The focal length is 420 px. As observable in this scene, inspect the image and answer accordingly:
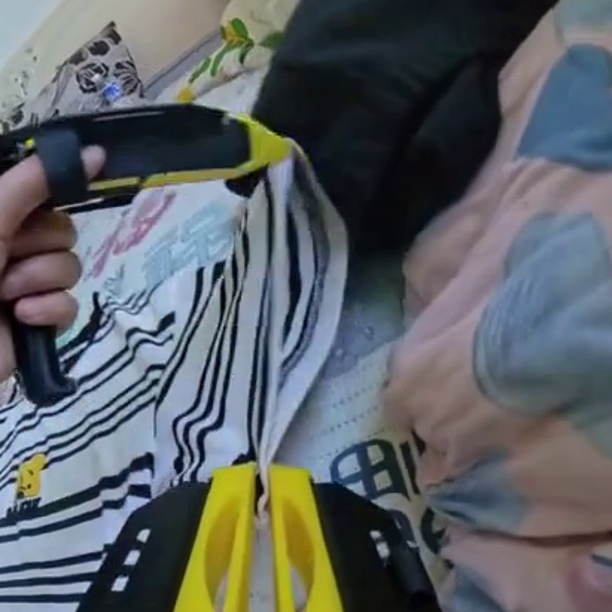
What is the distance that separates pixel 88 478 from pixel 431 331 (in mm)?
297

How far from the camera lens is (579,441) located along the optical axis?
88 mm

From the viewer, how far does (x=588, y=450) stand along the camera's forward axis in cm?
8.4

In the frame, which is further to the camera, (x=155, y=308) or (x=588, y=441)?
(x=155, y=308)

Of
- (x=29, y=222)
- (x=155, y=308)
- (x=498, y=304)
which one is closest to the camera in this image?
(x=498, y=304)

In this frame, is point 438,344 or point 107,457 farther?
point 107,457

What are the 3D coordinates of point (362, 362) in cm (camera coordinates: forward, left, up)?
(22.8, -3.1, -3.0)

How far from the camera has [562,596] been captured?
7.6cm

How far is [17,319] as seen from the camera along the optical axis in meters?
0.16

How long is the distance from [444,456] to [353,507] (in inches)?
2.73

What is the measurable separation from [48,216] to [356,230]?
14.0 centimetres

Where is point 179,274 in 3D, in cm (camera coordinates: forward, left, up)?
(40.0, 11.8, 3.4)

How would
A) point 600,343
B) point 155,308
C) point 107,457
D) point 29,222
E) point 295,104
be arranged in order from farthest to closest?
point 155,308 → point 107,457 → point 295,104 → point 29,222 → point 600,343

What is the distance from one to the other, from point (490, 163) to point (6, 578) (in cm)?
49.6

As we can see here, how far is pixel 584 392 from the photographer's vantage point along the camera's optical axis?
0.09m

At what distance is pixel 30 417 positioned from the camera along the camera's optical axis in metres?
0.43

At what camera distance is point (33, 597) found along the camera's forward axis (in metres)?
0.24

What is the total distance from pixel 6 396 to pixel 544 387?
72.8 cm

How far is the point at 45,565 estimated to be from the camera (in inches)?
10.29

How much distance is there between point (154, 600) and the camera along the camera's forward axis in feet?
0.20

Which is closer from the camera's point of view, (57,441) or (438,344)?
(438,344)

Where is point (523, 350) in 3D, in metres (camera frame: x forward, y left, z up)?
(0.101, -0.055, -0.008)

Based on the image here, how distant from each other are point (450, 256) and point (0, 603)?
47.1 cm
